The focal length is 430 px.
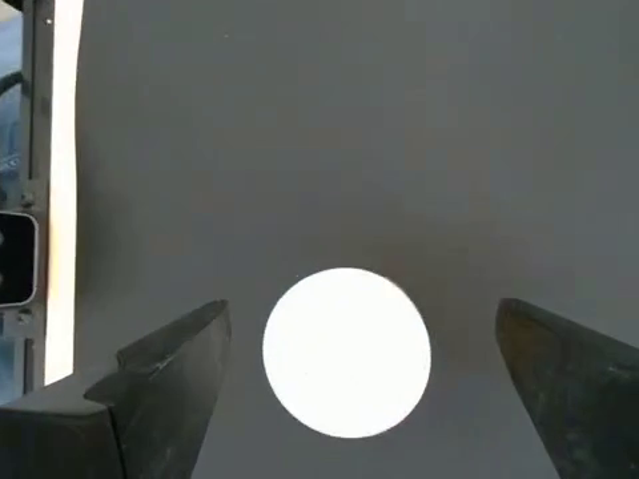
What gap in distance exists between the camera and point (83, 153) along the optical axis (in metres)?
0.213

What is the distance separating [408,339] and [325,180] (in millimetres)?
91

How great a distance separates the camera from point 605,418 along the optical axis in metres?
0.070

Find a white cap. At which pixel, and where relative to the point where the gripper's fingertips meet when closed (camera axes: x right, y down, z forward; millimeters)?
[346,353], offset (-4, 12, 9)

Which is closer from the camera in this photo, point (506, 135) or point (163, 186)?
point (506, 135)

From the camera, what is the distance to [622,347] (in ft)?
0.247

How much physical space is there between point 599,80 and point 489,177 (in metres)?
0.056

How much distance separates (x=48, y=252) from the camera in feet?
0.699

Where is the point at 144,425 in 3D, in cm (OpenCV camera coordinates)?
(-2.7, 2.8, 6.5)

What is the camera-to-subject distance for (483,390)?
0.171 meters

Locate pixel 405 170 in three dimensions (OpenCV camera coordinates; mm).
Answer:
(36, -29, 180)

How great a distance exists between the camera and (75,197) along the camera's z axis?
0.698ft

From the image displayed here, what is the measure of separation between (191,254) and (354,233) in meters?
0.076

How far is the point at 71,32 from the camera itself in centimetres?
21.8

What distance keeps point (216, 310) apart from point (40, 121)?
0.614ft

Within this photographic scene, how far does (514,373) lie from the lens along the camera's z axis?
98mm

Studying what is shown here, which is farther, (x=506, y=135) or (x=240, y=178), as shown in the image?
(x=240, y=178)
